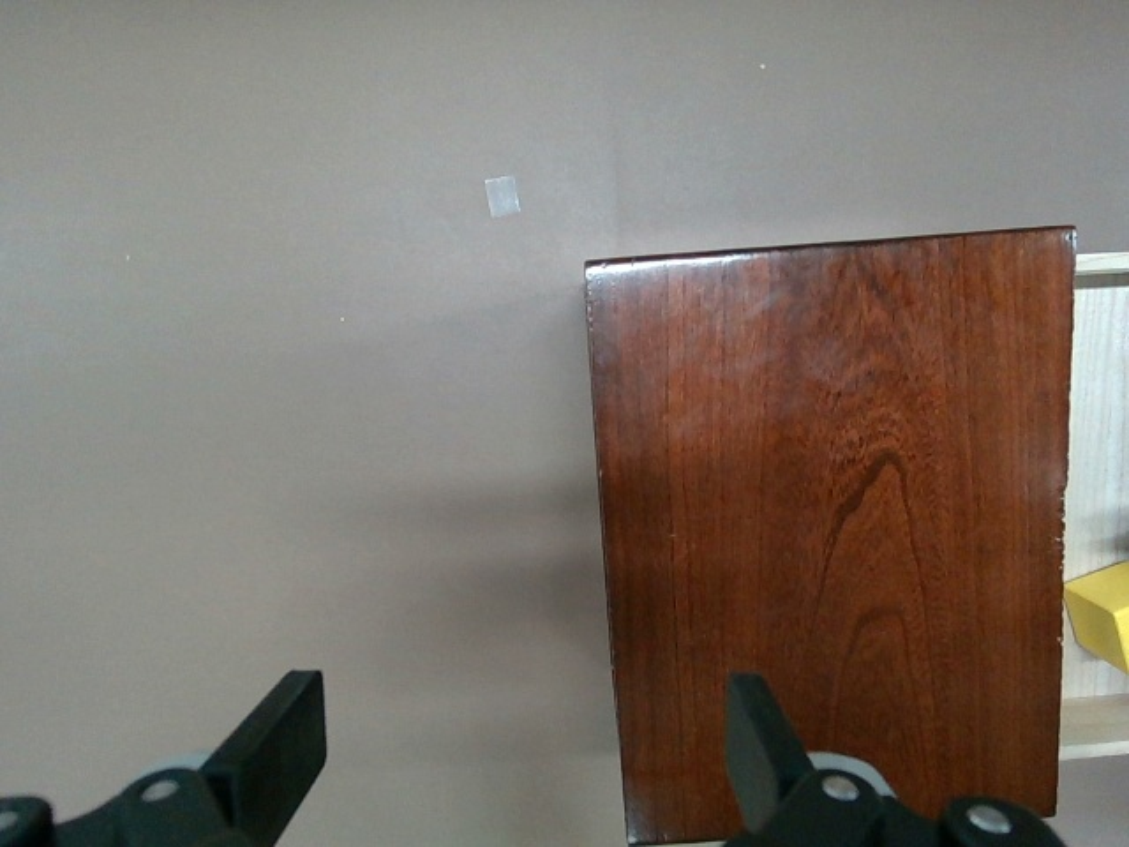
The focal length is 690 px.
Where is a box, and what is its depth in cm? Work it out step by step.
Location: (828, 530)
Endpoints: (604, 553), (1062, 520)
Span in pixels = √((1062 − 604)² + (553 − 520)²) = 459 px
True span ≈ 25.3 cm
Depth = focal length × true span ÷ span in pixels = 690 × 25.3 ÷ 459 = 38.0 cm
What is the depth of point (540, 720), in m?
0.619
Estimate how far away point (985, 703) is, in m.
0.391
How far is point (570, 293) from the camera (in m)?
0.563
